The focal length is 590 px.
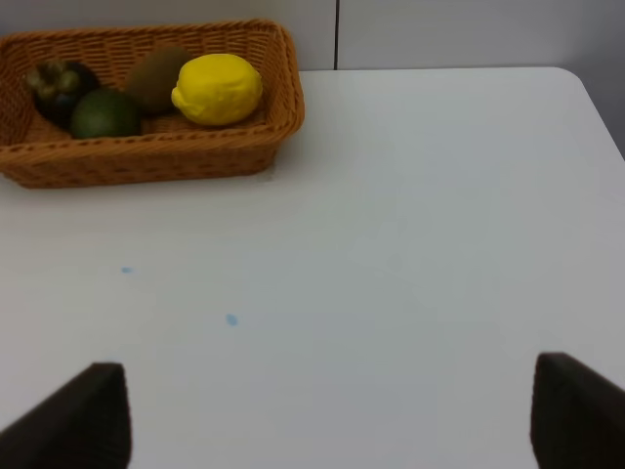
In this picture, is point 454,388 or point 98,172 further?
point 98,172

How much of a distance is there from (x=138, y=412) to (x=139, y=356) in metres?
0.044

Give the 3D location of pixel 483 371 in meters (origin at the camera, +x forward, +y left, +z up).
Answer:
(0.415, -0.121, -0.093)

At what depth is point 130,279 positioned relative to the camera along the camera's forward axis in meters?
0.472

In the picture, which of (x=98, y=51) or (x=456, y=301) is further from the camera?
(x=98, y=51)

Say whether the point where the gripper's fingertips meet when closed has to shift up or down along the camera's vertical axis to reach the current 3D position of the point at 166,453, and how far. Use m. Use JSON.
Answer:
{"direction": "down", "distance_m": 0.105}

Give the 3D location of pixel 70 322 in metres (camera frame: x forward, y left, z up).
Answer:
(0.444, 0.180, -0.063)

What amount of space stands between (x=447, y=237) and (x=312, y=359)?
16.5 cm

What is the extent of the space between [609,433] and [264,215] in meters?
0.435

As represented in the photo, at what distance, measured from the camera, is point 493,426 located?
388mm

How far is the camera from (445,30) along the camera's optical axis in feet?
2.100

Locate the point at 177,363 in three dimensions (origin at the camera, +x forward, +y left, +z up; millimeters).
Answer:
(420, 95, -89)

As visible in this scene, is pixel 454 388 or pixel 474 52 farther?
pixel 474 52

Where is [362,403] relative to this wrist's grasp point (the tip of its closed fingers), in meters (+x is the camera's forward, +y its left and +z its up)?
(0.279, -0.030, -0.080)

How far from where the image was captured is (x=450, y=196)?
1.754 feet

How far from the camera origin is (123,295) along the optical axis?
46.1 centimetres

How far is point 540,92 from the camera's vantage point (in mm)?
645

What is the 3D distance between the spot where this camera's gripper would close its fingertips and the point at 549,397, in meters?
0.044

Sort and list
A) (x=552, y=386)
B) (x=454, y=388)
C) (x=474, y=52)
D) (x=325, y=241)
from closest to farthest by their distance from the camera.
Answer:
1. (x=552, y=386)
2. (x=454, y=388)
3. (x=325, y=241)
4. (x=474, y=52)

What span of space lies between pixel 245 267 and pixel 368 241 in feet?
0.348

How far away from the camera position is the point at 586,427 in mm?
105

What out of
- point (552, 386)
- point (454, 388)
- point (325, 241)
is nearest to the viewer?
point (552, 386)

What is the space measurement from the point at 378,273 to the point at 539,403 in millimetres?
350

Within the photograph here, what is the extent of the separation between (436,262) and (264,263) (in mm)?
141

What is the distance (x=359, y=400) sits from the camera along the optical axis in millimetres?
400

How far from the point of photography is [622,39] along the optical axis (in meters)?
0.658

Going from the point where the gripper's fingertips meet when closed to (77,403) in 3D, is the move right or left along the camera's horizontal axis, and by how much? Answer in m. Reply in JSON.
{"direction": "left", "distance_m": 0.046}
